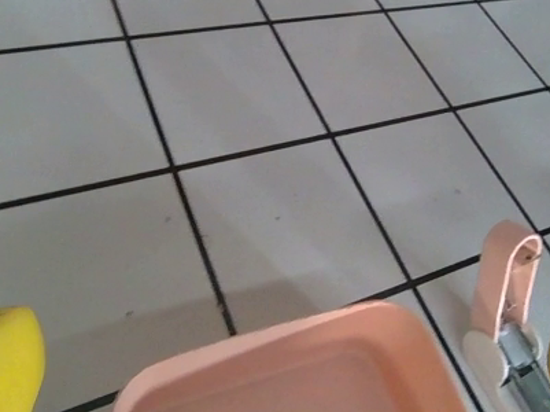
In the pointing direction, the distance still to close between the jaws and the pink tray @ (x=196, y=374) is 8.2 centimeters.
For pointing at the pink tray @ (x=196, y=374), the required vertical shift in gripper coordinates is down.
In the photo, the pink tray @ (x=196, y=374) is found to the left of the gripper.
